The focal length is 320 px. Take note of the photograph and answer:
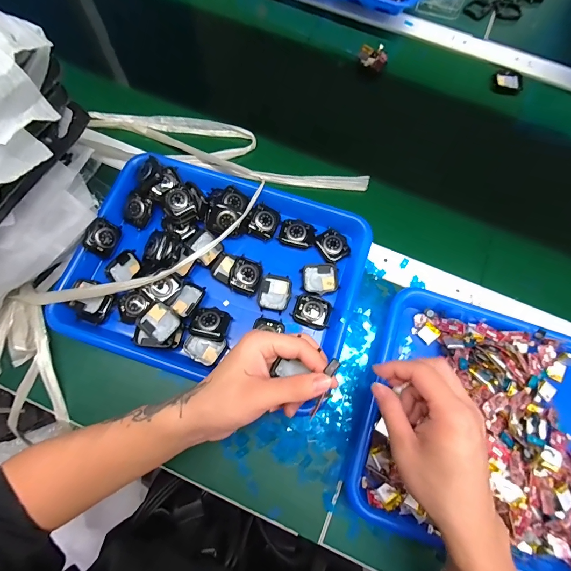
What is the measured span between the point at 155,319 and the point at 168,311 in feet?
0.06

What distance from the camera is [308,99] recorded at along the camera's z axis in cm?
54.4

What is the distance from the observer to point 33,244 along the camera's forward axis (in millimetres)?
340

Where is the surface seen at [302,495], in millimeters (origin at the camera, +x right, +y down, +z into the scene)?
(19, 223, 341)

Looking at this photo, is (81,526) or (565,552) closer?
(565,552)

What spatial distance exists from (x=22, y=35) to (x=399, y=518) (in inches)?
21.11

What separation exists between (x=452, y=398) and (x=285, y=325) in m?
0.19

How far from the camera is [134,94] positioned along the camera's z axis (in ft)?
3.38

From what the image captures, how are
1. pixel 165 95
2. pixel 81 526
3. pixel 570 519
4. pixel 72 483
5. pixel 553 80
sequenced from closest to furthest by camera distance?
1. pixel 72 483
2. pixel 570 519
3. pixel 553 80
4. pixel 81 526
5. pixel 165 95

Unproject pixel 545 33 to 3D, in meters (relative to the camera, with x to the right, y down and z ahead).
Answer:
(0.460, -0.444, 0.566)

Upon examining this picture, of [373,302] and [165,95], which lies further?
[165,95]

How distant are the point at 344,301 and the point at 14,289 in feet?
1.27

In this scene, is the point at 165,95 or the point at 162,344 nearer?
the point at 162,344

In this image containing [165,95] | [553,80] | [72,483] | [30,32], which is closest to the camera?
[30,32]

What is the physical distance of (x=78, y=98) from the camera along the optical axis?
36.63 inches

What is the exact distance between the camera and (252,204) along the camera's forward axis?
39.8 cm

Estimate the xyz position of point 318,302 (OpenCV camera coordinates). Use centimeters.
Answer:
(4.0, 2.1, 38.7)

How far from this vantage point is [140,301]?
38.3cm

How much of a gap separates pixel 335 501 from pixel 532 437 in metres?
0.22

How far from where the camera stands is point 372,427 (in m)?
0.34

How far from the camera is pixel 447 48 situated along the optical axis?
53.7cm

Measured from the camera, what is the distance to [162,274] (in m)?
0.36

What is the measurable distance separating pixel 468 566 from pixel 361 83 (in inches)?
24.23
